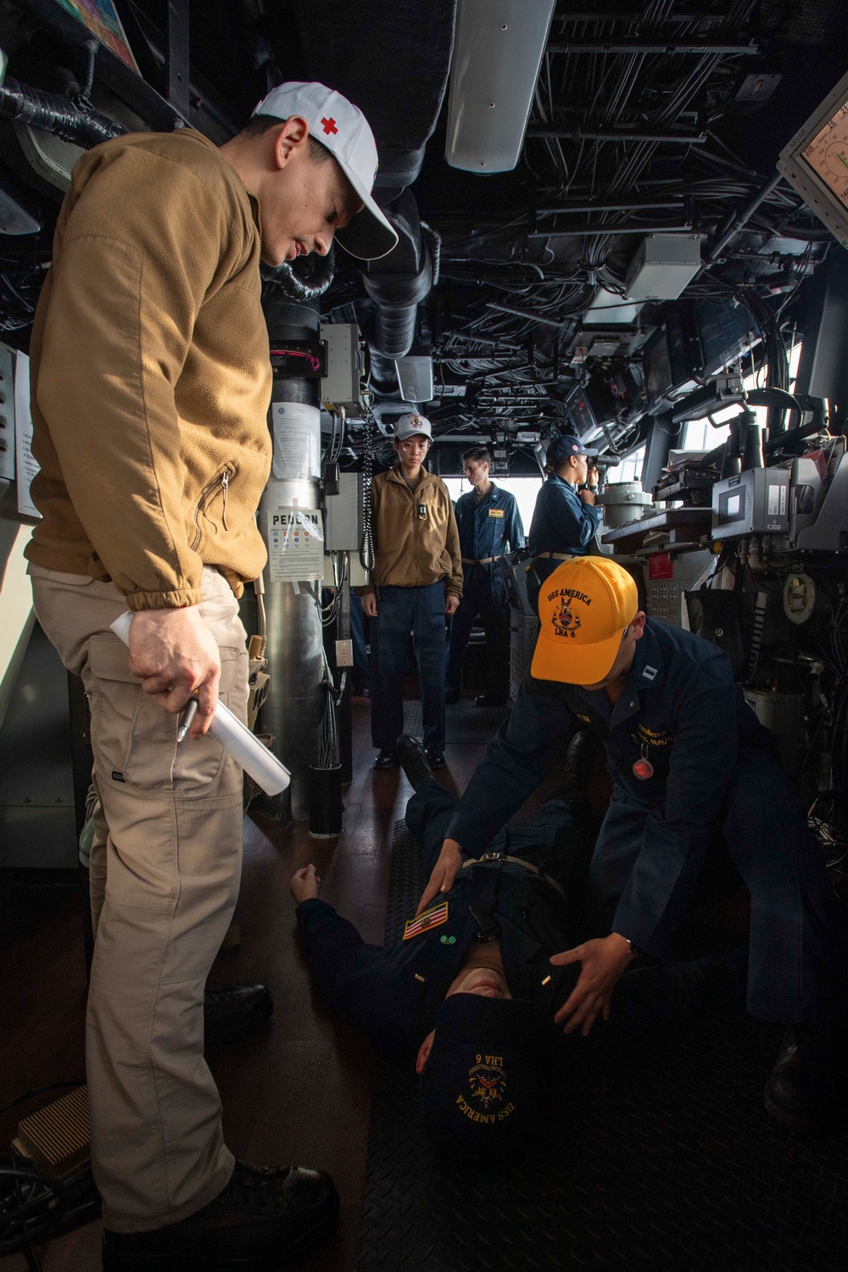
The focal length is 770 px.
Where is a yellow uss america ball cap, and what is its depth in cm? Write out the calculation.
Position in the image: (583, 620)
Opposite edges: (560, 679), (606, 557)
Size in the image = sqrt((606 - 560)^2 + (679 - 557)^2) = 130 px
Real size: about 26.1 cm
Distance = focal length * real size / size in the image = 770 * 26.1 / 130 = 154.6 cm
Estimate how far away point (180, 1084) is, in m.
1.01
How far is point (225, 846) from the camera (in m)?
1.06
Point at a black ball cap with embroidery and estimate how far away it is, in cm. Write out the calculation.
Position in the image: (482, 1076)
Opposite edges: (469, 1159), (493, 999)
Size in the image = sqrt((493 - 469)^2 + (1159 - 999)^2) = 162 px
Real size: about 24.4 cm
Distance = focal length * real size / size in the image = 770 * 24.4 / 162 = 116.0 cm
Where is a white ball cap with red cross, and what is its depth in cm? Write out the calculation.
Position in the image: (345, 152)
Opposite edges: (294, 80), (387, 252)
Size in the image = sqrt((387 - 294)^2 + (252 - 80)^2) = 196 px
Real size: about 29.7 cm
Distance = focal length * real size / size in the image = 770 * 29.7 / 196 = 116.7 cm
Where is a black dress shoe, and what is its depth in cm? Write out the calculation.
Position in the image: (804, 1078)
Opposite edges: (792, 1129), (815, 1023)
Size in the image = sqrt((815 - 792)^2 + (1129 - 1023)^2) = 108 px
Real size: about 18.6 cm
Distance = focal length * real size / size in the image = 770 * 18.6 / 108 = 132.6 cm
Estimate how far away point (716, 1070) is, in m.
1.44
